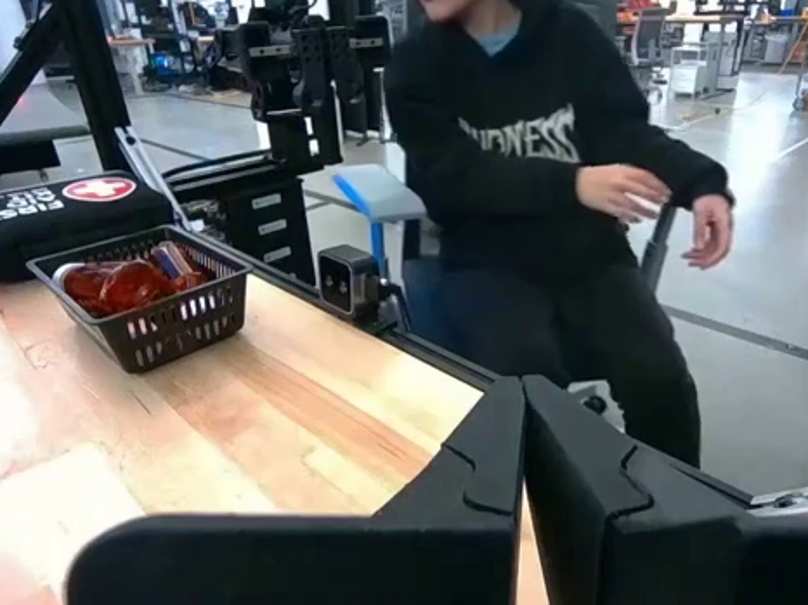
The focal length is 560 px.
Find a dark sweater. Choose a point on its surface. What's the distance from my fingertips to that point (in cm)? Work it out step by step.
Where the fingertips would meet: at (523, 395), depth ≈ 11.0 cm
Dark sweater: at (522, 113), depth ≈ 74.1 cm
Forward = object depth − fingertip depth = 74.1 − 11.0 = 63.1 cm
Right of the fingertips ≈ 5.8 cm
Down from the fingertips ≈ -26.3 cm
Straight-line distance = √(forward² + right² + down²) = √(63.1² + 5.8² + (-26.3)²) = 68.6 cm
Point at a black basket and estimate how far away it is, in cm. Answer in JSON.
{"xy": [148, 335], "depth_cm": 38.4}
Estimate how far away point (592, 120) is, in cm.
74.8
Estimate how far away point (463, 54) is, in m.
0.73
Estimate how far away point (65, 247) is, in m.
0.55
